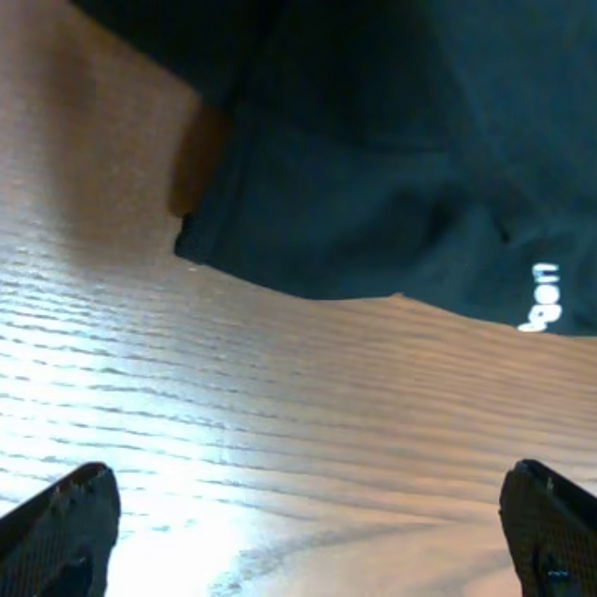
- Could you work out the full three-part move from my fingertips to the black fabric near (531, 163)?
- It needs 8.6 cm to the right, 2.8 cm up and 14.0 cm forward.
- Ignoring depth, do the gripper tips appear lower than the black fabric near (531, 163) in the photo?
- Yes.
